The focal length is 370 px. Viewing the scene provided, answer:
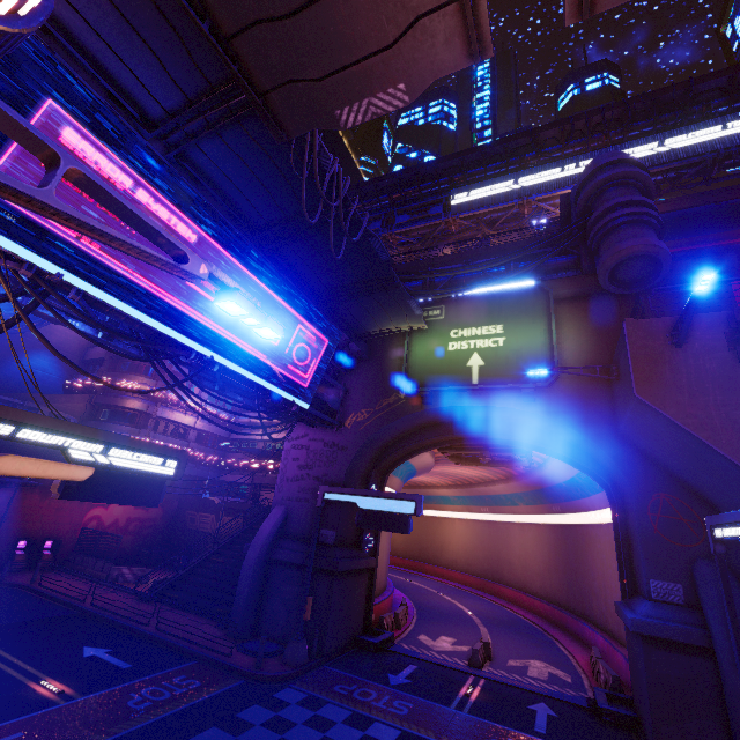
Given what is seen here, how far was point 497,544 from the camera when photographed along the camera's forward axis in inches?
1657

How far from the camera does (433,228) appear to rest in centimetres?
4534

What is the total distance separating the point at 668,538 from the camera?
45.3 ft

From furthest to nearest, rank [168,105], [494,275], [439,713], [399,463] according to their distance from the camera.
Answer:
[399,463], [494,275], [439,713], [168,105]

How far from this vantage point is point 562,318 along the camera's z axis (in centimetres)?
1869

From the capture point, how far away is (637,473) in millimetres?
14961

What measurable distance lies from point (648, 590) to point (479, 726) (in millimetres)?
7732

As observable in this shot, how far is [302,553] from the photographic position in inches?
753

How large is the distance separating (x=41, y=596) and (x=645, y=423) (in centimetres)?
3122

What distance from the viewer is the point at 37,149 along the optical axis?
2.04m

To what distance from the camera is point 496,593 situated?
39.7 metres

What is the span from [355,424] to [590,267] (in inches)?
576

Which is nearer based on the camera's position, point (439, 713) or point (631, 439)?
point (439, 713)

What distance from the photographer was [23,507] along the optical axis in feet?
84.8

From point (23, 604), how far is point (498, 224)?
5046 centimetres

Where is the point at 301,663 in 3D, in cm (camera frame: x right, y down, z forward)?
(-290, 1235, 1559)

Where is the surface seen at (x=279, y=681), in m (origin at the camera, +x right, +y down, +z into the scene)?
(-3.51, 12.05, 14.31)

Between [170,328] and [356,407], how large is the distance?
1189 cm

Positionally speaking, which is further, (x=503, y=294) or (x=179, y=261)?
(x=503, y=294)

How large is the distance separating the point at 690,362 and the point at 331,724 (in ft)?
52.7

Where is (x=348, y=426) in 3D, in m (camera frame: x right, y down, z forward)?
(-1.25, 3.27, 21.56)

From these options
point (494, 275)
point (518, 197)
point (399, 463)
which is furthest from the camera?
point (518, 197)

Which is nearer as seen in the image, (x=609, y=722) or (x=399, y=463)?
(x=609, y=722)
